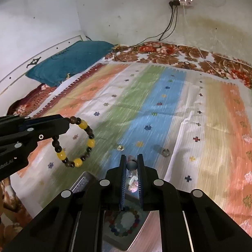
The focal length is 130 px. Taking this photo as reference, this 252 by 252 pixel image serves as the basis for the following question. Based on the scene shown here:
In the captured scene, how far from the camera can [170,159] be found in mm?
273

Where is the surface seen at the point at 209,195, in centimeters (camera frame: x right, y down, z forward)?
(17.4, 14.8, 19.2)

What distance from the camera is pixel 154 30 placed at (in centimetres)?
73.2

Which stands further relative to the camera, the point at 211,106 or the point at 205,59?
the point at 205,59

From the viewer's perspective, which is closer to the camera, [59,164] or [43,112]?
[59,164]

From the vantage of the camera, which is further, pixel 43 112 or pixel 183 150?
pixel 43 112

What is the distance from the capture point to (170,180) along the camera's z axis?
23.9 cm

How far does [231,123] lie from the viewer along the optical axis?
11.89 inches

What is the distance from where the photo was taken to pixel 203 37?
58.4cm

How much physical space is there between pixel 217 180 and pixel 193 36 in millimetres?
902

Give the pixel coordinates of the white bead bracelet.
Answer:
(131,173)

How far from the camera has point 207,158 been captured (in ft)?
0.830

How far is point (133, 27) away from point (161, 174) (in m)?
1.046

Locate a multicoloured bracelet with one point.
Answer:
(125, 223)

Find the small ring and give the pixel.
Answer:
[165,152]

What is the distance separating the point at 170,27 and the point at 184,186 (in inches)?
38.09

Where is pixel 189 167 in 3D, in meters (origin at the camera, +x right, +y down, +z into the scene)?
(0.144, 0.096, 0.248)

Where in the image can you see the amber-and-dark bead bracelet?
[74, 143]

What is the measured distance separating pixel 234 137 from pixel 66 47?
1.318 meters

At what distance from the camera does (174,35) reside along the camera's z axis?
689 millimetres

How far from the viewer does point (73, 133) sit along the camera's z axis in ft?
1.229
